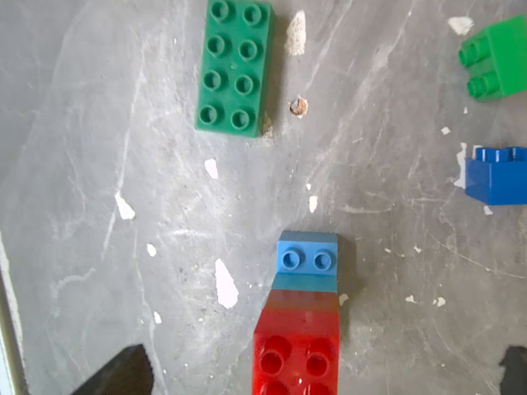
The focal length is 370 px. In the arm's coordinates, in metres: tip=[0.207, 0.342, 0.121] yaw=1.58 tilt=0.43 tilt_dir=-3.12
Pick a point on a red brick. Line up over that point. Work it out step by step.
Red brick: at (295, 377)
Where the gripper would land: (319, 261)
Error right in the image ~ -0.008 m
Error up in the image ~ -0.025 m
Image right, in the arm's axes = (cos(yaw), sin(yaw)) = (cos(1.58), sin(1.58)) = (-0.009, 1.000)
Image up, in the arm's axes = (-sin(yaw), cos(yaw)) = (-1.000, -0.009)
Move = error right * image right + error up * image up = -0.008 * (-0.009, 1.000) + (-0.025) * (-1.000, -0.009) = (0.025, -0.008) m
Target = tip + move = (0.207, 0.342) + (0.025, -0.008) = (0.232, 0.334) m
Length of the move = sqrt(0.025**2 + (-0.008)**2) = 0.026 m
Lined up to begin with (within 0.02 m)? 0.026 >= 0.02, so no
